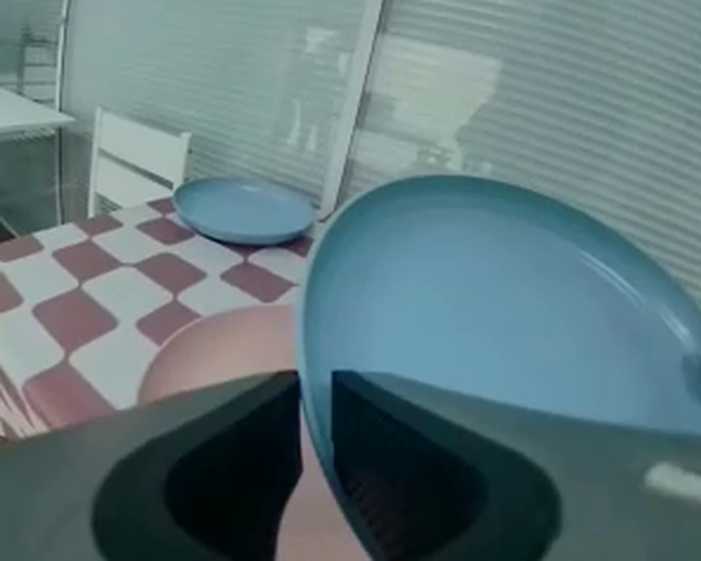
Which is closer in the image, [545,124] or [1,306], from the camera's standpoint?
[1,306]

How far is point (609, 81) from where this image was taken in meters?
0.46

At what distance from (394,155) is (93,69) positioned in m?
0.95

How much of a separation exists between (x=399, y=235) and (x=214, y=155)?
2.445 feet

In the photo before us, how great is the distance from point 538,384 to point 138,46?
106.7cm

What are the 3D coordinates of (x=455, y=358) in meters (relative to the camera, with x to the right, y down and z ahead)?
(0.047, 0.036, 0.163)

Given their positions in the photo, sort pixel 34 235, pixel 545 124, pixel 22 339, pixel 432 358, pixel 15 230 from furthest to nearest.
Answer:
pixel 15 230
pixel 545 124
pixel 34 235
pixel 22 339
pixel 432 358

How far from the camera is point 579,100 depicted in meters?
0.49

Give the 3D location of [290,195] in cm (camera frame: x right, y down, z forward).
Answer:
(-11.3, -15.9, 65.4)

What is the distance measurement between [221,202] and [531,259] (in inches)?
21.16

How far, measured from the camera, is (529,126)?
1.778 ft

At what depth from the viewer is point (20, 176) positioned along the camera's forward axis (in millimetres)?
1159

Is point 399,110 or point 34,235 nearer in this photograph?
point 34,235

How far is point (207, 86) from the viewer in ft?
2.29

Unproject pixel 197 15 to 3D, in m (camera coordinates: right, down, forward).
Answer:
(-0.347, -0.597, 0.623)

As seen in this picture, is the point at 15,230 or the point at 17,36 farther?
the point at 15,230

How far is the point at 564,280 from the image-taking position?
19.5 cm

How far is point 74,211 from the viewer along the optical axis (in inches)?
42.72

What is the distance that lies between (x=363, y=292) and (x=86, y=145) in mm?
1234

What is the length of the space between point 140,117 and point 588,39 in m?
1.04

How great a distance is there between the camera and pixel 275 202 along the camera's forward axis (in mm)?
649

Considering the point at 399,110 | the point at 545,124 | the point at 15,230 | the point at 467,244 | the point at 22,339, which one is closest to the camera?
the point at 467,244

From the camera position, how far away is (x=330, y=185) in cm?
69.0
